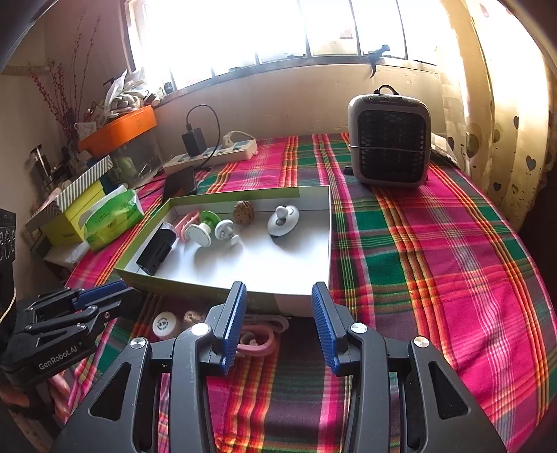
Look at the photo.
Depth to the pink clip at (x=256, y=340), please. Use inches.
5.9 inches
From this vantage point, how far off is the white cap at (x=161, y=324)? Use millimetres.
159 millimetres
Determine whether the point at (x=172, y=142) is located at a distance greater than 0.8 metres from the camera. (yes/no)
No
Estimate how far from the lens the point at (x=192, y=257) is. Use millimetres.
243 millimetres
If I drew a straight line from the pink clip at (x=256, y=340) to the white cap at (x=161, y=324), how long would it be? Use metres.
0.087 metres
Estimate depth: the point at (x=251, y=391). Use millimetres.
125 millimetres
